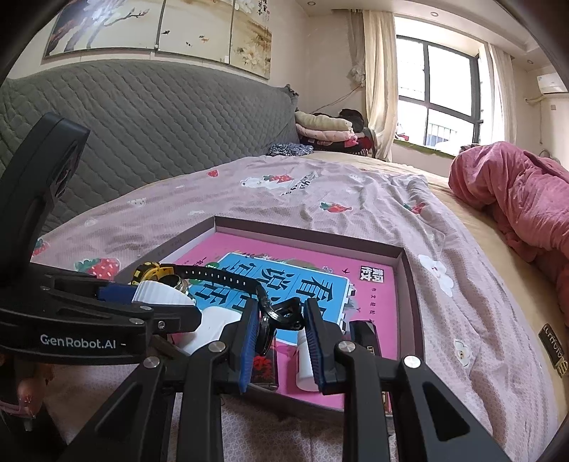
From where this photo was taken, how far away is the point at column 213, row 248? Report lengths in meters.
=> 0.32m
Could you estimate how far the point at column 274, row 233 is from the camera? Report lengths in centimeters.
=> 33cm
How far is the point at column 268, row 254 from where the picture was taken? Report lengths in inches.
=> 12in
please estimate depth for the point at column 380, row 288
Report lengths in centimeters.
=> 24cm
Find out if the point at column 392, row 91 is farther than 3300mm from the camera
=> nope
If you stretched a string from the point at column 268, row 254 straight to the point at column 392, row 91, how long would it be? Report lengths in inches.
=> 105in
